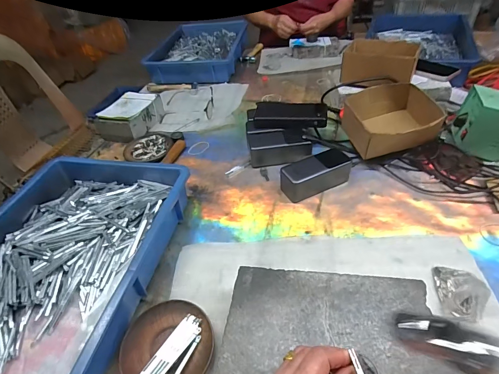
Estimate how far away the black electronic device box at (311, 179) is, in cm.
58.7
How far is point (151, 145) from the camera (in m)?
0.73
